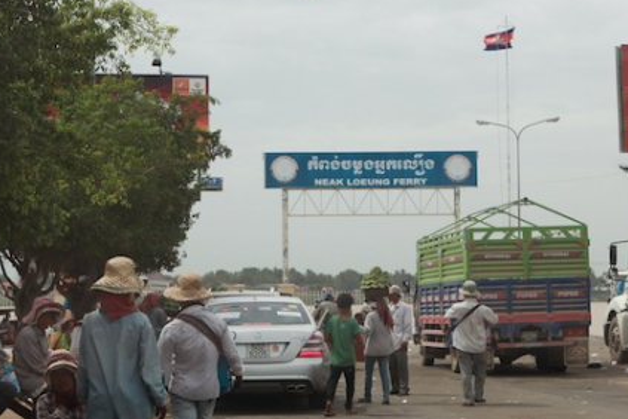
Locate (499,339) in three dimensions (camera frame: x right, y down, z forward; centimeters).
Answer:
(344, 241, 2436)

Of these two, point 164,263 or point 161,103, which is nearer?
point 161,103

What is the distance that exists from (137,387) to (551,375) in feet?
59.8

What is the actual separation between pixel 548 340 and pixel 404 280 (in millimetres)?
9566

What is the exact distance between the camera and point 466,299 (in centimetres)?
1809

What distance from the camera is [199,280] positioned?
1017cm

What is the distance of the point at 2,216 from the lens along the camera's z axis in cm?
1928

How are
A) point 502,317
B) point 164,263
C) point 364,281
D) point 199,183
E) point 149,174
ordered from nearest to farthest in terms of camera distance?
point 364,281 → point 502,317 → point 149,174 → point 199,183 → point 164,263

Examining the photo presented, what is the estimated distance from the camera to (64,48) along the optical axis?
13546mm

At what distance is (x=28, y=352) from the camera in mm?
12187

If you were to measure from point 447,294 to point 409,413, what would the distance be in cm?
978

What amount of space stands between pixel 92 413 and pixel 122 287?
2.63 feet

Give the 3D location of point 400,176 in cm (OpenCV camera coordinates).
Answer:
(399, -155, 6110)

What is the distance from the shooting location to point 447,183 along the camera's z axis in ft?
199

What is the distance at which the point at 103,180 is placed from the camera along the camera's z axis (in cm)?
2711

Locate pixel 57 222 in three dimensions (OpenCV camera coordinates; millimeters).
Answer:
(-5276, 263, 27390)

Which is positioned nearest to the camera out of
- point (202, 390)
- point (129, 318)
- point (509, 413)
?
point (129, 318)

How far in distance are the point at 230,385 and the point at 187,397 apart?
2.66 feet

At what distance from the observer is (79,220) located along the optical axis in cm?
3663

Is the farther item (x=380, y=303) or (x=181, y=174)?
(x=181, y=174)

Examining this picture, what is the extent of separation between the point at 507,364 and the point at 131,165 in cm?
937

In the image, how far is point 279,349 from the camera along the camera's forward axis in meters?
16.6

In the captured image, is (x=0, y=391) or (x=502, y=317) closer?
(x=0, y=391)
